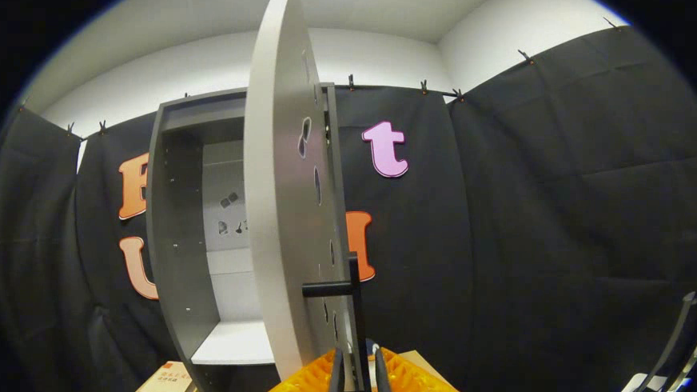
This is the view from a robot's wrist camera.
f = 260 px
what is distance of point (401, 73) to the camera
49.8 in
Give me the direct distance from point (495, 98) to point (401, 73).
21.9 in
Camera-to-point (573, 310) range?
21.1 in
Camera-to-point (221, 344) range?
17.0 in
dist point (217, 97) to point (221, 344)?
23.6 in
Distance of point (217, 97) from camera < 8.8 in?
Nope
